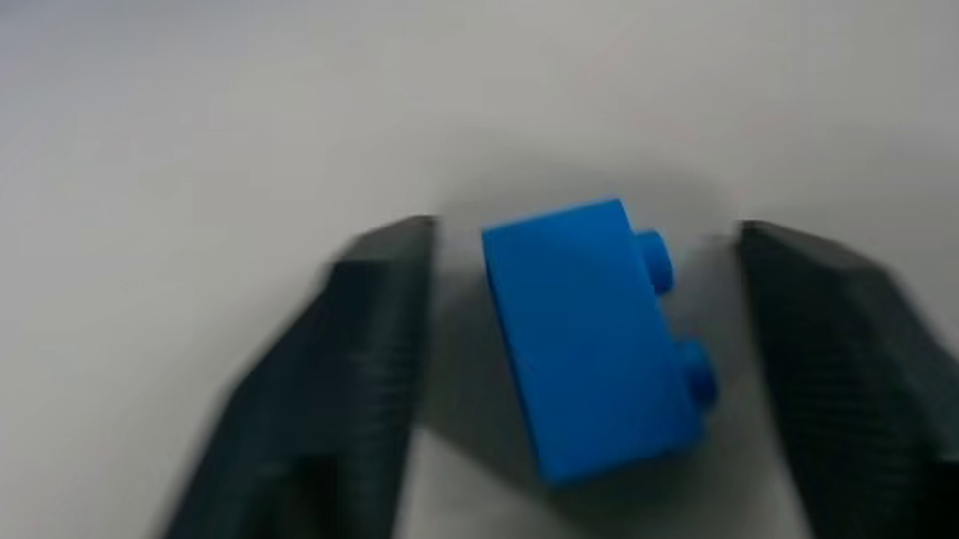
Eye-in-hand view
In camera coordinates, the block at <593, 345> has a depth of 86 mm.
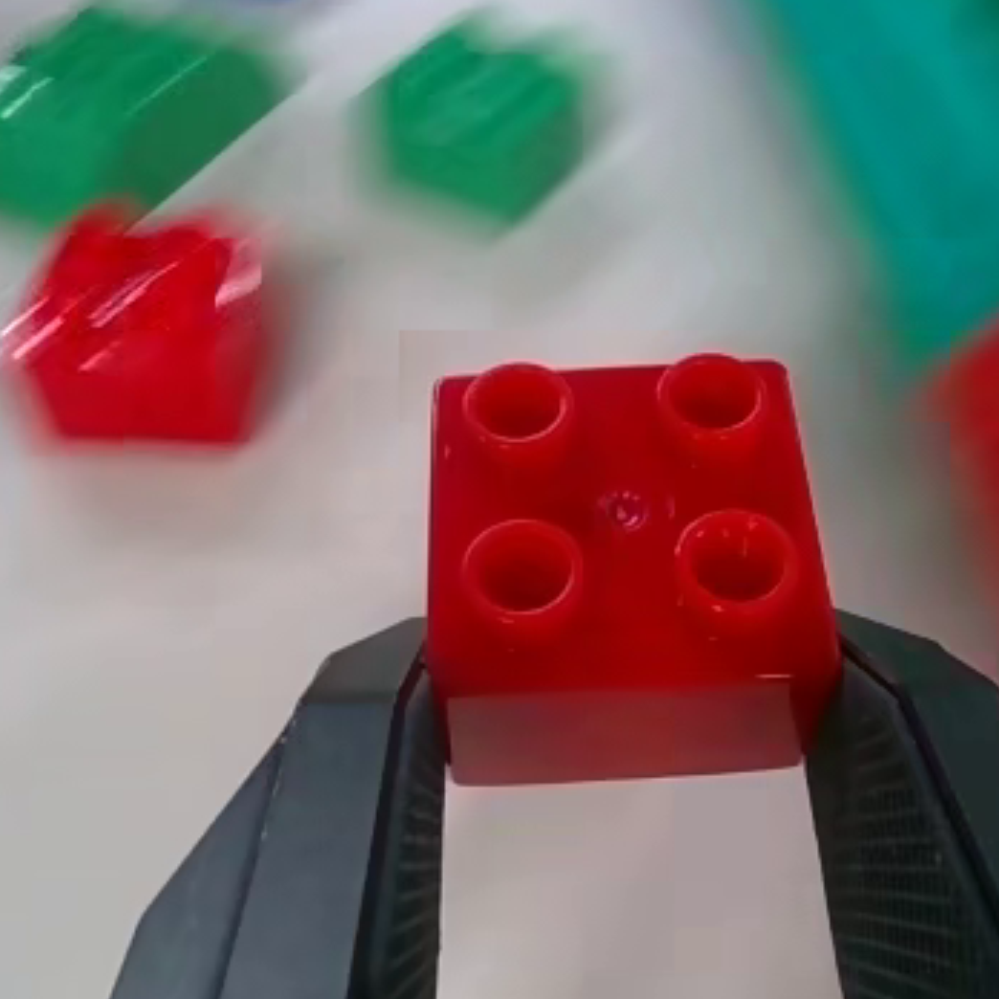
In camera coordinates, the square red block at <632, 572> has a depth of 89 mm.
